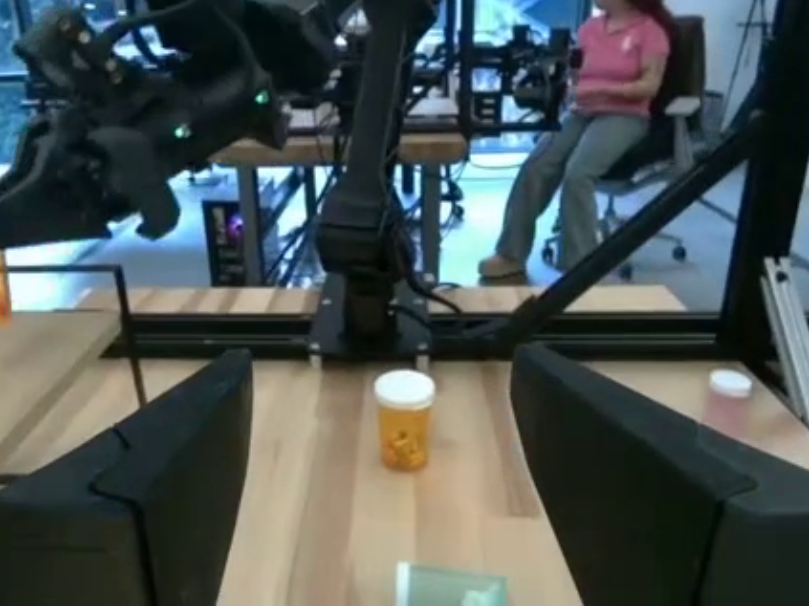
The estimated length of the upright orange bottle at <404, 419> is 0.078 m.
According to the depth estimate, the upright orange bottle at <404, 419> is 0.463 m from the camera.
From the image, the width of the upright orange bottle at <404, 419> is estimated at 0.037 m.
